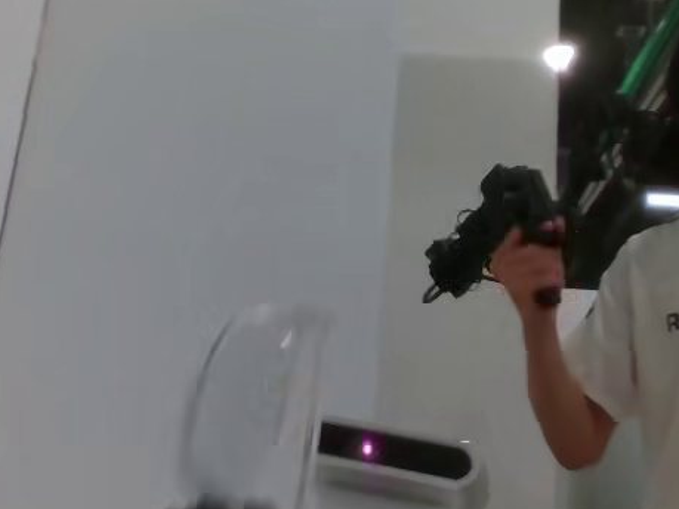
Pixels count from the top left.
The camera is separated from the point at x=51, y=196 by 93.5 centimeters.
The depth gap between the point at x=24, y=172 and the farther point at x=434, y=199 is 114.6 centimeters.
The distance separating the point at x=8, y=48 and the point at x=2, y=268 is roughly 22.5 centimeters.
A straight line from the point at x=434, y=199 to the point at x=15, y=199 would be 128.4 centimeters long.
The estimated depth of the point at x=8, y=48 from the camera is 91.6 centimeters.
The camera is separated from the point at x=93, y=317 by 89.6 centimeters.
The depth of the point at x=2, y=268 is 90.6 centimeters.
